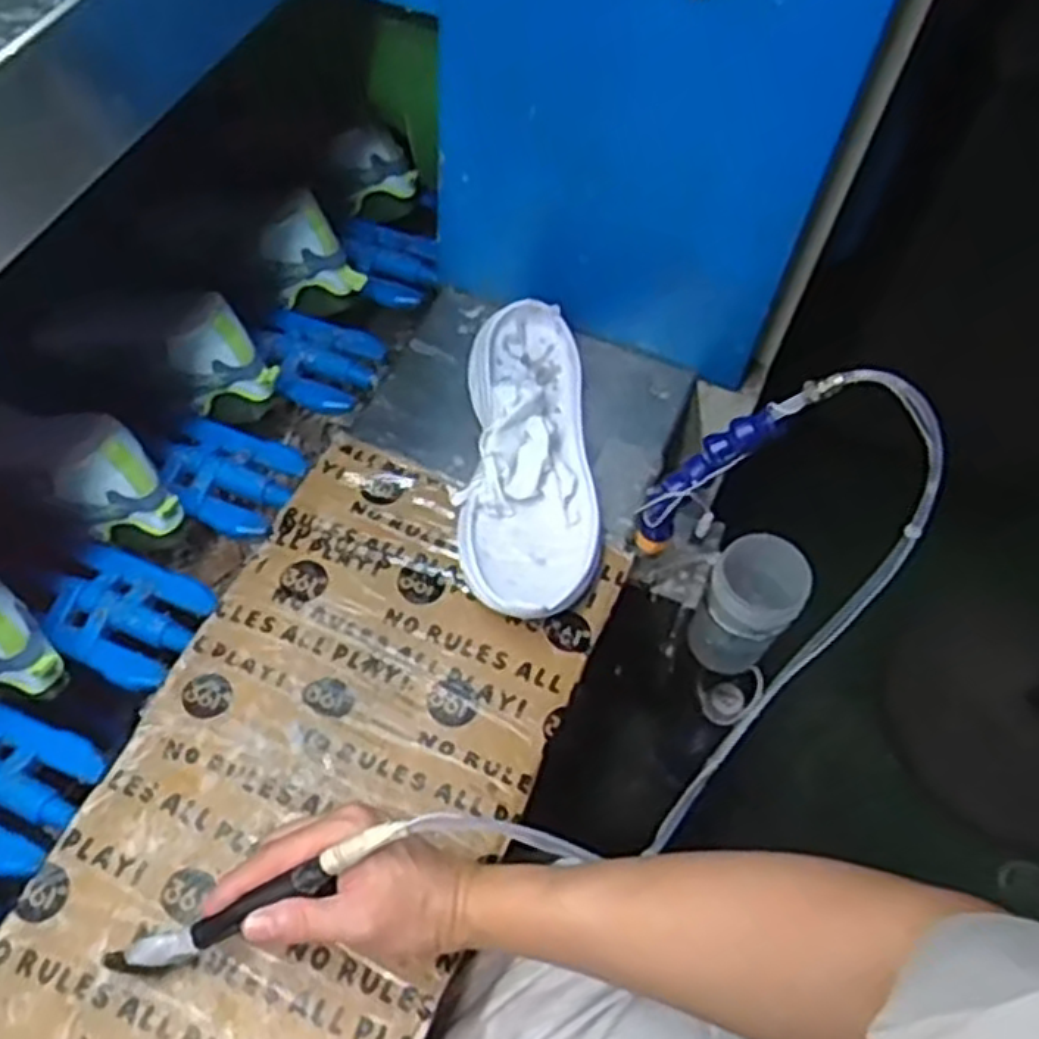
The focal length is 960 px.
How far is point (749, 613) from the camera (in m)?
0.76
